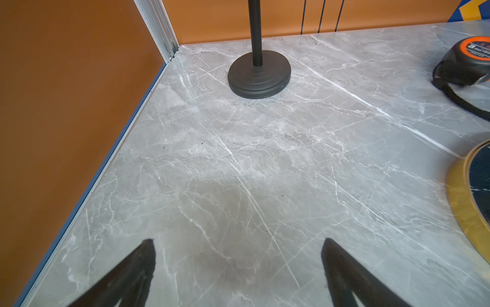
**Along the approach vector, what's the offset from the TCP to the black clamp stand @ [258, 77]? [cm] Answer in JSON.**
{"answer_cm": 24.1}

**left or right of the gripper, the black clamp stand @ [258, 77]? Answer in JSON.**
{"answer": "right"}

